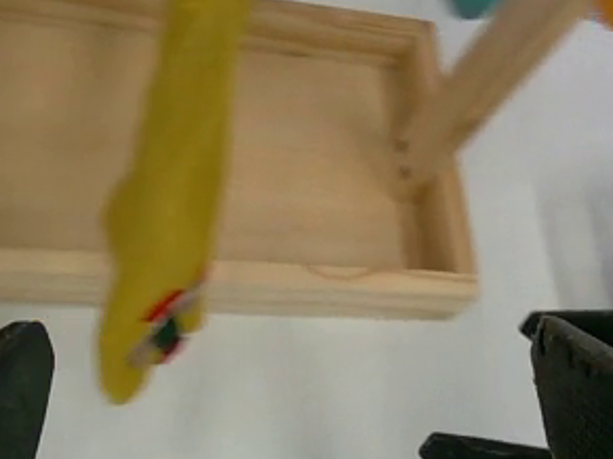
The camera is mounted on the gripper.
Prompt: What's the camera depth reading for pixel (392, 3)?
[1] 1.541 m
[2] 0.740 m
Response: [2]

Prompt: how far apart pixel (293, 333) and pixel (302, 443)
[1] 0.164 m
[2] 0.075 m
Response: [2]

Prompt: Taking depth into account, what's the distance between pixel (342, 420) and pixel (411, 293)?
[1] 0.029 m
[2] 0.016 m
[3] 0.096 m
[4] 0.053 m
Response: [3]

Prompt: Could you estimate how far pixel (411, 293) is from the camera?
[1] 0.554 m
[2] 1.198 m
[3] 0.814 m
[4] 1.762 m
Response: [1]

